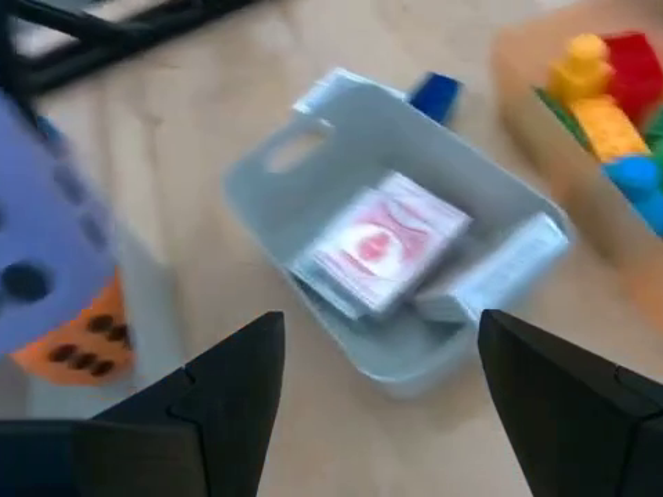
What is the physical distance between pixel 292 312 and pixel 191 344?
8.0 centimetres

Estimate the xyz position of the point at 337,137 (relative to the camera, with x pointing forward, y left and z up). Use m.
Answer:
(0.349, -0.005, 0.087)

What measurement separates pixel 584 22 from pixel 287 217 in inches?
11.11

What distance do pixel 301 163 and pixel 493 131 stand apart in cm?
16.8

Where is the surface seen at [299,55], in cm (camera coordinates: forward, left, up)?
(50.0, 3.6, 21.6)

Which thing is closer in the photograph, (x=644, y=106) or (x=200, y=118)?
(x=644, y=106)

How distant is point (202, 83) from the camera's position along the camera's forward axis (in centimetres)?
51.4

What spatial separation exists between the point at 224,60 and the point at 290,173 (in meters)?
0.267

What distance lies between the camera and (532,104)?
0.311m

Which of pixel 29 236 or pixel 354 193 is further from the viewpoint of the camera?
pixel 354 193

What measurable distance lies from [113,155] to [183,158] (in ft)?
0.293

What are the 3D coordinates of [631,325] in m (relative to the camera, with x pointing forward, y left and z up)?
(0.271, -0.186, -0.047)

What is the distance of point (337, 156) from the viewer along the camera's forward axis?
36.1 centimetres

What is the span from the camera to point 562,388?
7.1cm

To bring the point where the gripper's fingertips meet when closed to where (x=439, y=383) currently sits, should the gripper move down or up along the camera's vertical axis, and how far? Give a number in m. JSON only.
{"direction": "down", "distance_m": 0.064}

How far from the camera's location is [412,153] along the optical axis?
0.332 meters

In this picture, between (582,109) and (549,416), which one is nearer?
(549,416)

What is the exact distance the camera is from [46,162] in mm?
153

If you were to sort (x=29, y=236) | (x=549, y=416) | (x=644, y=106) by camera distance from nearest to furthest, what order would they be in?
(x=549, y=416)
(x=29, y=236)
(x=644, y=106)

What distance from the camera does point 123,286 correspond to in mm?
275

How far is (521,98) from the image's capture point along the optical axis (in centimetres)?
32.4

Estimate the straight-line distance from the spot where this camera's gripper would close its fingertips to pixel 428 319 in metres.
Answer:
0.187

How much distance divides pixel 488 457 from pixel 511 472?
1.4 cm

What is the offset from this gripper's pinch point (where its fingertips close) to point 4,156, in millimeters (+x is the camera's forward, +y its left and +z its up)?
(33, 116, 48)

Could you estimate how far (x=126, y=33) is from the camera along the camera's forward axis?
0.560 m

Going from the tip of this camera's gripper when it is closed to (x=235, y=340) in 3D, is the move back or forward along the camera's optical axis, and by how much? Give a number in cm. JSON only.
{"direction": "back", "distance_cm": 2.3}

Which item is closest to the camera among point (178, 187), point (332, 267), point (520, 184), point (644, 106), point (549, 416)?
point (549, 416)
